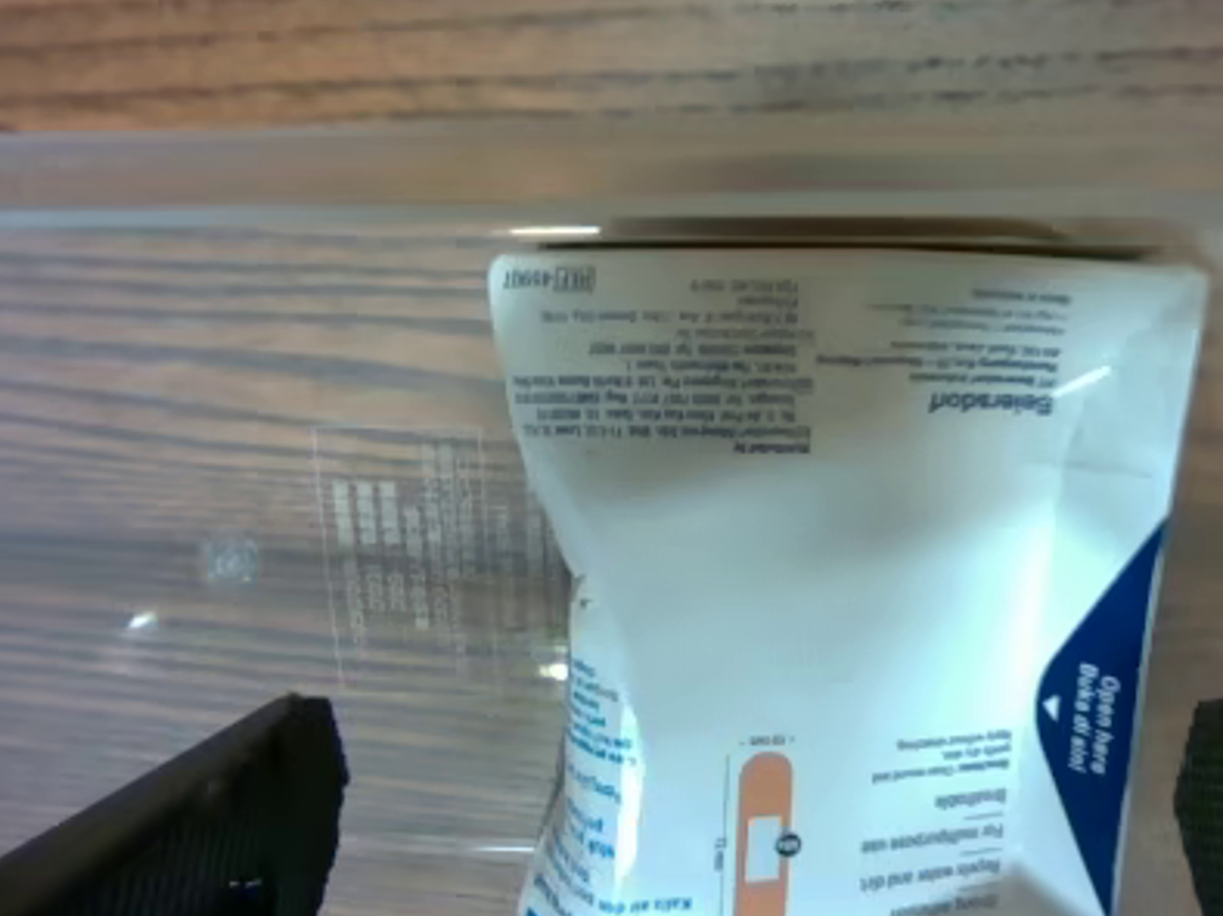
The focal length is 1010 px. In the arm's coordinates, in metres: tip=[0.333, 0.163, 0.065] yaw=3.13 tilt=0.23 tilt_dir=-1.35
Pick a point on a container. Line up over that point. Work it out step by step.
Container: pixel (144, 485)
Spot straight below the gripper: (757, 627)
Gap right in the picture ≈ -0.111 m
Gap up in the picture ≈ 0.001 m
Picture right, in the arm's axes = (cos(yaw), sin(yaw)) = (cos(3.13), sin(3.13)) = (-1.000, 0.012)
Picture up, in the arm's axes = (-sin(yaw), cos(yaw)) = (-0.012, -1.000)
Move = gap right × picture right + gap up × picture up = -0.111 × (-1.000, 0.012) + 0.001 × (-0.012, -1.000) = (0.111, -0.002) m
Target = tip + move = (0.333, 0.163) + (0.111, -0.002) = (0.444, 0.161) m
Length of the move = √(0.111² + (-0.002)²) = 0.111 m
Already lined up (within 0.02 m)? 0.111 ≥ 0.02, so no
